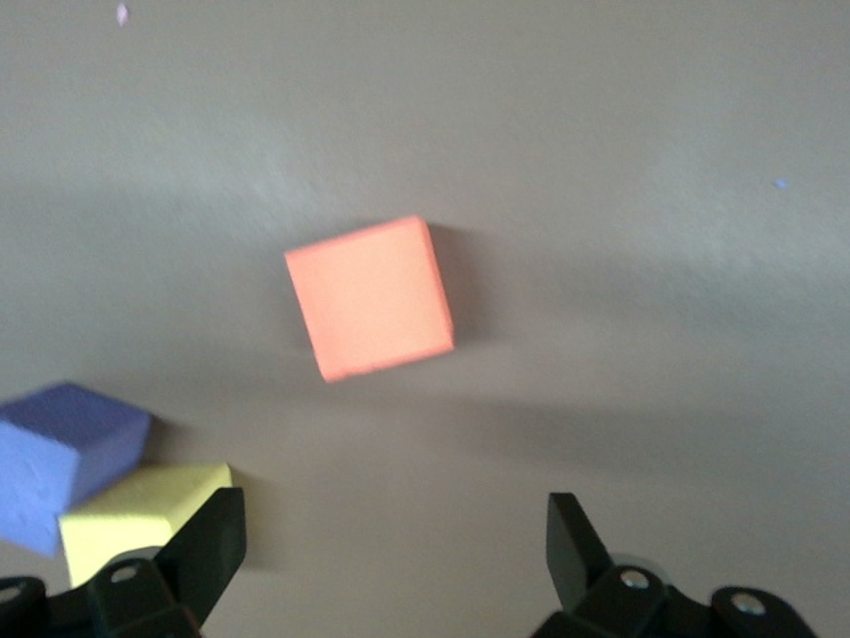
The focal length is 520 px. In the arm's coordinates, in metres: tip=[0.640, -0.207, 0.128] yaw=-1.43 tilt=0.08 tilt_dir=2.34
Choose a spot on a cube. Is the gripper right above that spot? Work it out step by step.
Cube: at (72, 439)
Spot straight below the gripper: (426, 401)
Gap right in the image ≈ -0.179 m
Gap up in the image ≈ -0.007 m
Image right, in the arm's axes = (cos(yaw), sin(yaw)) = (cos(-1.43), sin(-1.43)) = (0.140, -0.990)
Image up, in the arm's axes = (-sin(yaw), cos(yaw)) = (0.990, 0.140)
Move = gap right · image right + gap up · image up = -0.179 · (0.140, -0.990) + (-0.007) · (0.990, 0.140) = (-0.032, 0.176) m
Target = tip + move = (0.640, -0.207) + (-0.032, 0.176) = (0.608, -0.031) m
Distance to move = √((-0.032)² + 0.176²) = 0.179 m
Lined up (within 0.02 m)? 0.179 ≥ 0.02, so no
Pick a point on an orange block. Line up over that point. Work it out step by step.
Orange block: at (369, 293)
Spot straight below the gripper: (426, 401)
Gap right in the image ≈ -0.020 m
Gap up in the image ≈ 0.067 m
Image right, in the arm's axes = (cos(yaw), sin(yaw)) = (cos(-1.43), sin(-1.43)) = (0.140, -0.990)
Image up, in the arm's axes = (-sin(yaw), cos(yaw)) = (0.990, 0.140)
Move = gap right · image right + gap up · image up = -0.020 · (0.140, -0.990) + 0.067 · (0.990, 0.140) = (0.064, 0.029) m
Target = tip + move = (0.640, -0.207) + (0.064, 0.029) = (0.704, -0.178) m
Distance to move = √(0.064² + 0.029²) = 0.070 m
Lined up already (within 0.02 m)? 0.070 ≥ 0.02, so no
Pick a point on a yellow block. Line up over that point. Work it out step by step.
Yellow block: at (142, 511)
Spot straight below the gripper: (426, 401)
Gap right in the image ≈ -0.141 m
Gap up in the image ≈ -0.043 m
Image right, in the arm's axes = (cos(yaw), sin(yaw)) = (cos(-1.43), sin(-1.43)) = (0.140, -0.990)
Image up, in the arm's axes = (-sin(yaw), cos(yaw)) = (0.990, 0.140)
Move = gap right · image right + gap up · image up = -0.141 · (0.140, -0.990) + (-0.043) · (0.990, 0.140) = (-0.062, 0.134) m
Target = tip + move = (0.640, -0.207) + (-0.062, 0.134) = (0.578, -0.073) m
Distance to move = √((-0.062)² + 0.134²) = 0.148 m
Lined up already (within 0.02 m)? 0.148 ≥ 0.02, so no
